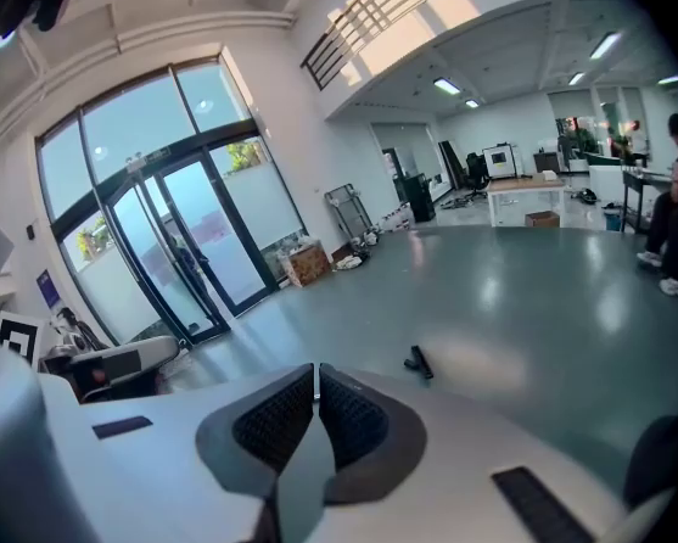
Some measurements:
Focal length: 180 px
**Point (244, 208) vs point (323, 216): is the first one nearer the camera? Answer yes or no.**
Yes.

**Please report the distance between the lens and point (213, 278).**
7.3ft.

**i need the depth for point (375, 185)**
11.7ft.

**How far does point (213, 278) sit from point (354, 326)?**
6.8ft.

**Need depth of point (354, 326) from the camera.**
4.7ft.

**Say the depth of point (252, 185).**
8.1ft.

